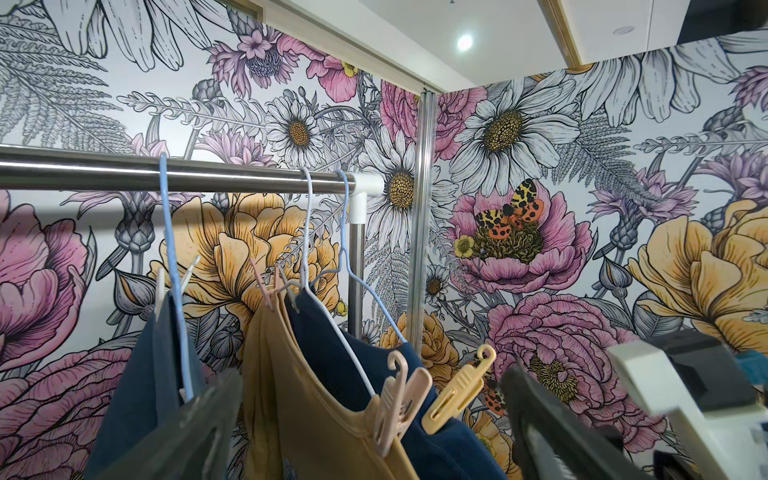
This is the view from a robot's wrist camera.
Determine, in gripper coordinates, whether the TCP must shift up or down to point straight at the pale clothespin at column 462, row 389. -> down
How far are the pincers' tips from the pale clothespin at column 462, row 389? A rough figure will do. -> 14 cm
